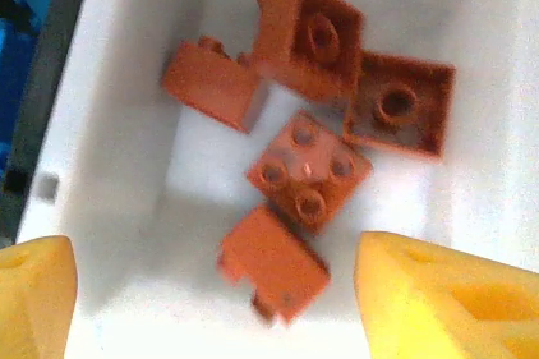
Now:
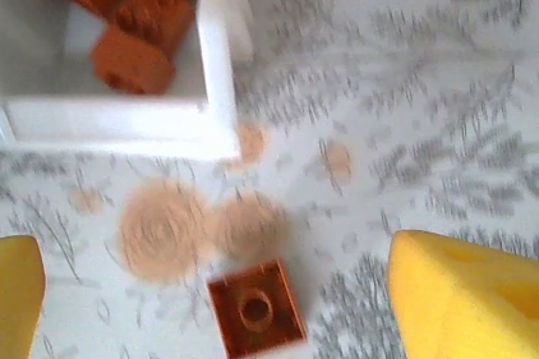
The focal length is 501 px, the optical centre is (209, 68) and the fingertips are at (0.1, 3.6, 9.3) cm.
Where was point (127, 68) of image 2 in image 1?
[276, 296]
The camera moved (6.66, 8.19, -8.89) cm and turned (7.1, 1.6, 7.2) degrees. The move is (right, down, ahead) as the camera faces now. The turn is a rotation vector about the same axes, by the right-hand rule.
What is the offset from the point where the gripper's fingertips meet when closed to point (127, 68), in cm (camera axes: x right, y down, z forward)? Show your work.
In image 1: (276, 296)
Lens distortion: small
Corrected for the turn = (276, 296) rotated by (-7.1, -1.6, -7.2) degrees = (300, 364)
Parallax in y = 364 - 68 = 296 px
Pixels from centre = 364 - 68 = 296 px
Depth = (focal length * move down - pixels from centre * move ahead) / parallax = (501 * 8.19 - 296 * (-8.89)) / 296 = (4103.19 - (-2631.44)) / 296 = 6734.63 / 296 = 22.8 cm
Right of the camera = (x - centre x) * depth / focal length = (127 - 209) * 22.8 / 501 = -3.7 cm
Down from the camera = (y - centre y) * depth / focal length = (68 - 68) * 22.8 / 501 = 0.0 cm
Offset = (right, down, depth) - fingertips = (-3.7, 0.0, 22.8) - (0.1, 3.6, 9.3) = (-3.8, -3.6, 13.5) cm
Would the fingertips close on that exact spot? no
